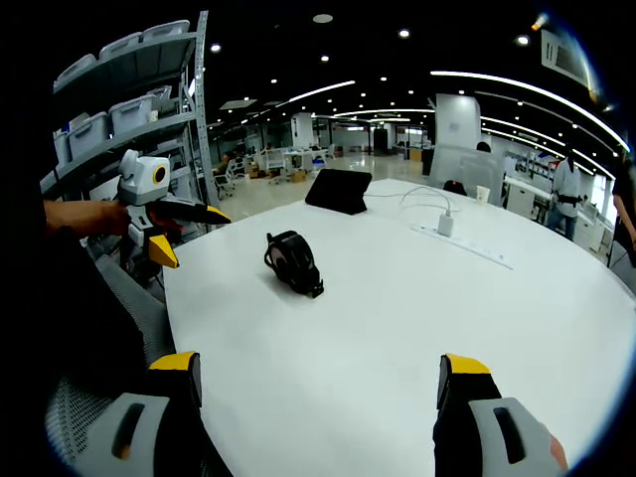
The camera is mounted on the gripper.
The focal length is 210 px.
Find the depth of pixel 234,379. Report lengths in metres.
0.201 metres
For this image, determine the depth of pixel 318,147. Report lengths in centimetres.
489.1 centimetres
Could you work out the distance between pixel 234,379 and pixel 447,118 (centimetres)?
585.9 centimetres
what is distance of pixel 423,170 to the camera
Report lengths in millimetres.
4389 millimetres
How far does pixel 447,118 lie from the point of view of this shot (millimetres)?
3680 millimetres
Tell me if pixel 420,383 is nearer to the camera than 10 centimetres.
no
